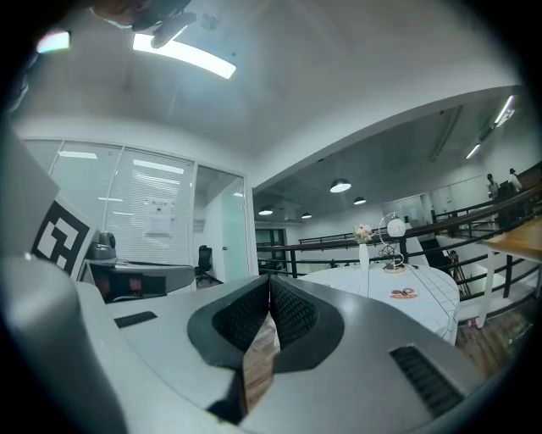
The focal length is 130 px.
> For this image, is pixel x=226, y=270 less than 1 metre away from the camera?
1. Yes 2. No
2
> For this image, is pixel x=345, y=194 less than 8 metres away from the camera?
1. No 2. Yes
2
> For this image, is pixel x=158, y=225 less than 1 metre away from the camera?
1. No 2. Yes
1
